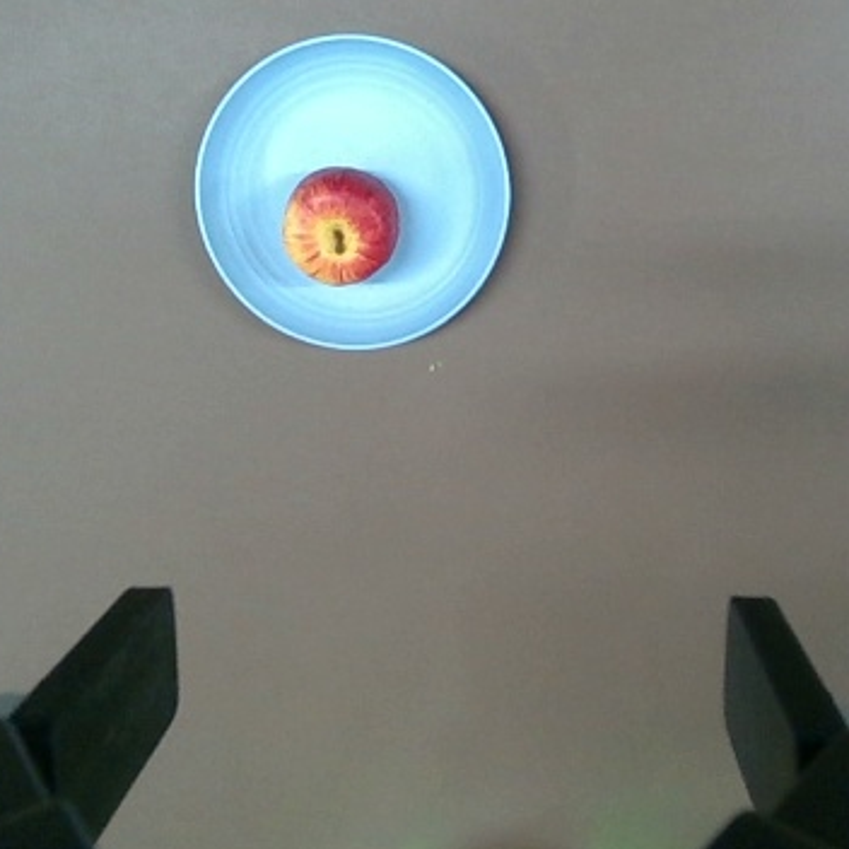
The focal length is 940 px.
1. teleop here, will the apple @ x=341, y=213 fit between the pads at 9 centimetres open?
yes
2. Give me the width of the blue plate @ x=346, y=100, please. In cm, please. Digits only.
19.9
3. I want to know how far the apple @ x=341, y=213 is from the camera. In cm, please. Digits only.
55.3
